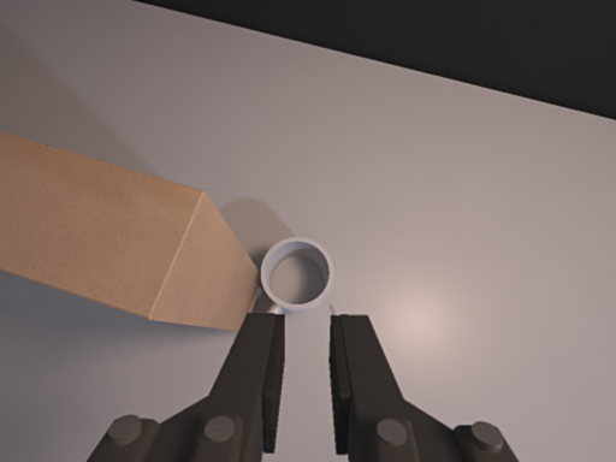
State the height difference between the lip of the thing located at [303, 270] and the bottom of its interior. Roughly 5.6 cm
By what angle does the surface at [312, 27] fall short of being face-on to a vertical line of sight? Roughly 90°
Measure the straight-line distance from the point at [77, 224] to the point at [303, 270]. Roughly 26.1 cm
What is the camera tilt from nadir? Roughly 17°
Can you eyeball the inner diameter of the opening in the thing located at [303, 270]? Roughly 6.2 cm
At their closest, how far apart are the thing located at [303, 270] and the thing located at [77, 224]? Roughly 0.4 cm
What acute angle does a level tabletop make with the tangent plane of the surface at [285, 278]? Roughly 0°
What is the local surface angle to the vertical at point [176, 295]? Roughly 0°
